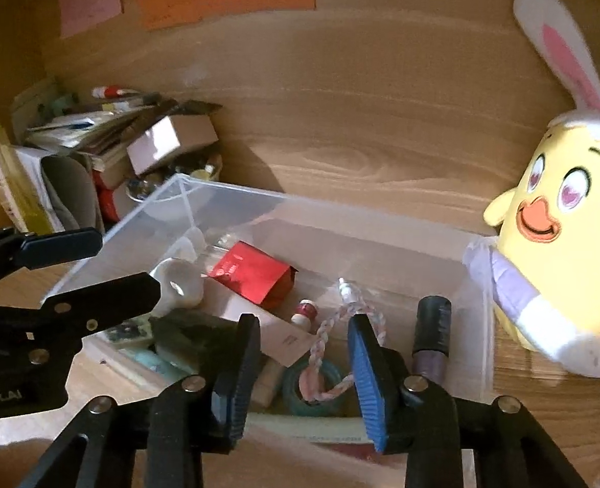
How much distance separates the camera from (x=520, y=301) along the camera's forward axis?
148 mm

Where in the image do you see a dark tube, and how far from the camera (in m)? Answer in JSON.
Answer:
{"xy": [432, 329], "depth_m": 0.194}

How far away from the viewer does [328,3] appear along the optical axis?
0.21 metres

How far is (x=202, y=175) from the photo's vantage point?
30.2 cm

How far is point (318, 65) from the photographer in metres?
0.26

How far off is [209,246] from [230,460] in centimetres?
20.1

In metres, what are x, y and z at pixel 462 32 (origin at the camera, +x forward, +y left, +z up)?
(0.191, -0.133, 0.173)

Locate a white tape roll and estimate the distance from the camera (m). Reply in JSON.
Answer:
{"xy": [178, 288], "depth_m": 0.200}

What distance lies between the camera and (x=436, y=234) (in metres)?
0.20

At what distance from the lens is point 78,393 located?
0.18 meters

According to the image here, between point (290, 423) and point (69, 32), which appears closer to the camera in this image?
point (290, 423)

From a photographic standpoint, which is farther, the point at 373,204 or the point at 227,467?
the point at 373,204

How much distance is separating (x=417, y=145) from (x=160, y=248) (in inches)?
9.91

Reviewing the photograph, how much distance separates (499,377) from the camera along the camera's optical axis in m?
0.18

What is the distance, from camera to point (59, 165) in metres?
0.25

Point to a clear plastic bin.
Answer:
(358, 235)

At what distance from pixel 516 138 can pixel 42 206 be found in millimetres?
526

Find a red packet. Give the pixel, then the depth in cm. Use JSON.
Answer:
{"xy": [251, 273], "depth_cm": 23.7}

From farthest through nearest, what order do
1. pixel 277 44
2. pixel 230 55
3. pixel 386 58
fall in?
pixel 230 55 → pixel 277 44 → pixel 386 58

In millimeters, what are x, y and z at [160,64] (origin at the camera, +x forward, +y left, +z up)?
(300, 163, 209)

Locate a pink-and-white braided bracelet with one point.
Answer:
[325, 352]

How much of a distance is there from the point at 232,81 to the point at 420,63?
7.35 inches
